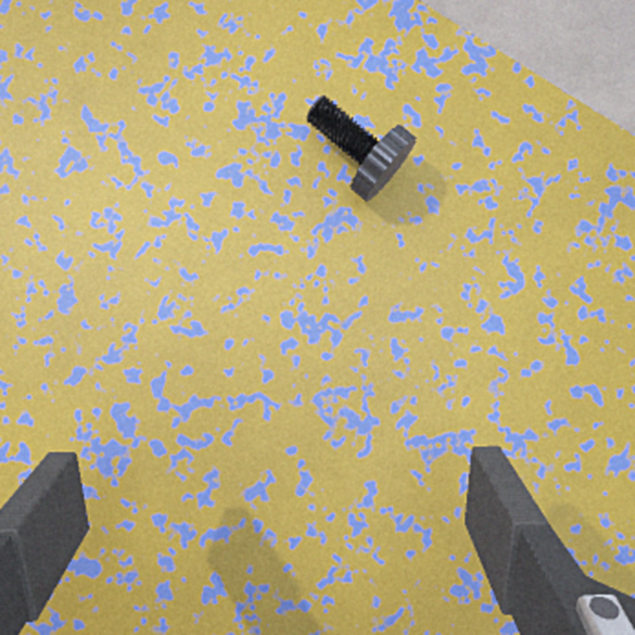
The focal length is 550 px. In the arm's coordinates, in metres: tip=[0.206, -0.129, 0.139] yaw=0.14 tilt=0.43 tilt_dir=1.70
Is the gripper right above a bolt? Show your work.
Bolt: pixel (363, 147)
Spot straight below the gripper: (284, 461)
Error right in the image ≈ 0.030 m
Error up in the image ≈ 0.114 m
Image right, in the arm's axes = (cos(yaw), sin(yaw)) = (cos(0.14), sin(0.14)) = (0.990, 0.140)
Image up, in the arm's axes = (-sin(yaw), cos(yaw)) = (-0.140, 0.990)
Move = error right × image right + error up × image up = 0.030 × (0.990, 0.140) + 0.114 × (-0.140, 0.990) = (0.014, 0.117) m
Goal = tip + move = (0.206, -0.129) + (0.014, 0.117) = (0.220, -0.012) m
Distance to move = √(0.014² + 0.117²) = 0.118 m
Lined up (within 0.02 m)? 0.118 ≥ 0.02, so no
